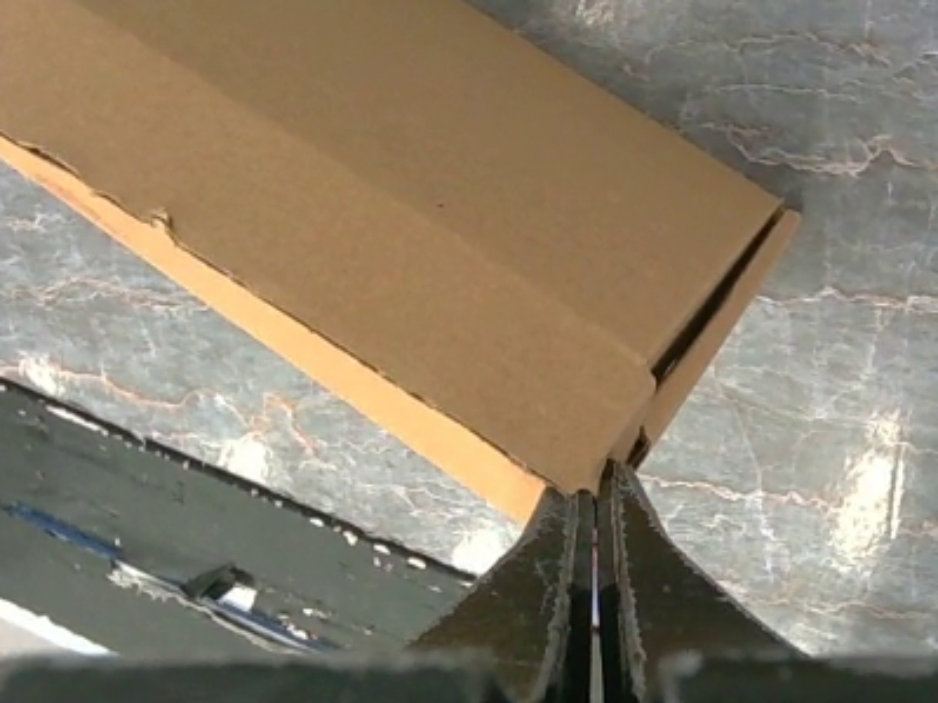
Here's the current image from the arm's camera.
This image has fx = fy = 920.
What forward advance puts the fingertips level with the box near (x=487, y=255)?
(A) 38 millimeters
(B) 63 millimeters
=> (A)
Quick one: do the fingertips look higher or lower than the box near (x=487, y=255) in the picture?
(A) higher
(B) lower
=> (B)
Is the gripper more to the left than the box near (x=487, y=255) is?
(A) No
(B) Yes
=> (A)
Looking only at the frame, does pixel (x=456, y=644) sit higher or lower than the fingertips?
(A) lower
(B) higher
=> (A)
